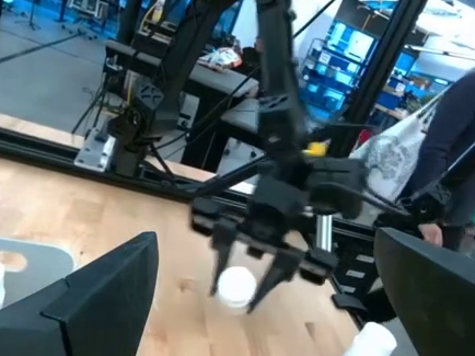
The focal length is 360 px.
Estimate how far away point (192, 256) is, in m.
0.507
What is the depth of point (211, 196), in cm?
66.8
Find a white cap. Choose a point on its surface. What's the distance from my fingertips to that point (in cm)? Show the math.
Where the fingertips would meet: at (264, 240), depth: about 11.0 cm
White cap: at (236, 284), depth: about 37.5 cm
Forward = object depth - fingertip depth = 37.5 - 11.0 = 26.5 cm
Right of the fingertips: about -0.5 cm
Down from the fingertips: about 9.3 cm
Straight-line distance = sqrt(forward^2 + right^2 + down^2) = sqrt(26.5^2 + (-0.5)^2 + 9.3^2) = 28.1 cm
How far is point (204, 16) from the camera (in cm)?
50.5
